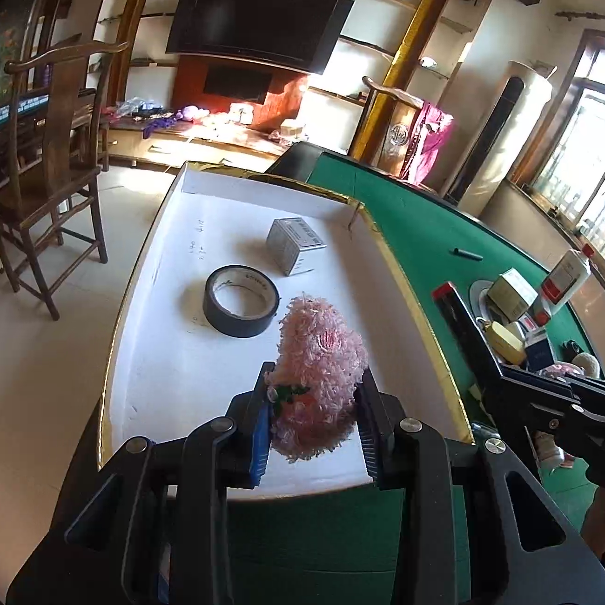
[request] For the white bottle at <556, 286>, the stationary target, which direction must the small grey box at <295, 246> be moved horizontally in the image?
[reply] right
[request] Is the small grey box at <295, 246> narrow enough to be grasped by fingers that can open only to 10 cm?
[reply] yes
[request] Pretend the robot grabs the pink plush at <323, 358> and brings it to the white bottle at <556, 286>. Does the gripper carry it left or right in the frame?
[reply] right
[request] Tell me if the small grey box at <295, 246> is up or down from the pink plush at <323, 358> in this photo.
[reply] up
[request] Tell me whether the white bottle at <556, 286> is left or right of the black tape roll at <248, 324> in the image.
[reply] right
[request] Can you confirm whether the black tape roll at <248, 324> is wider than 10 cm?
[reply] no
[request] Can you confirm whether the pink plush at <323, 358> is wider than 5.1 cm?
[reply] no
